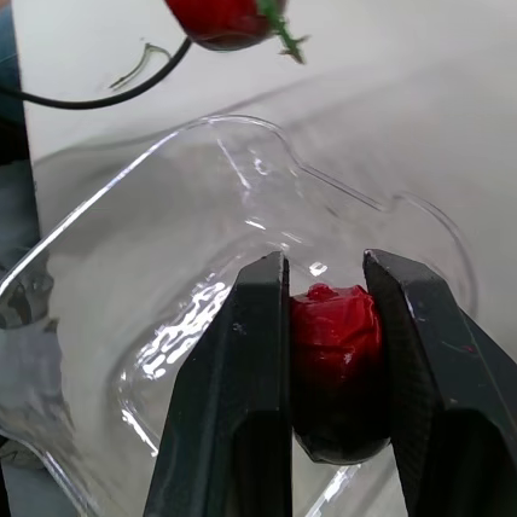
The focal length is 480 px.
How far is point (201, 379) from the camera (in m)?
0.06
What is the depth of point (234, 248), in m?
0.26
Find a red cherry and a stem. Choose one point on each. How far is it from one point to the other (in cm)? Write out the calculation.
Red cherry: pixel (337, 350), depth ≈ 7.3 cm
Stem: pixel (267, 4), depth ≈ 9.2 cm
Difference in the image plane ≈ 6.4 cm
Depth difference = 9.2 - 7.3 = 1.9 cm
Total distance = √(difference in the image plane² + depth difference²) = √(6.4² + 1.9²) = 6.7 cm
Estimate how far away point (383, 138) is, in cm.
28.0
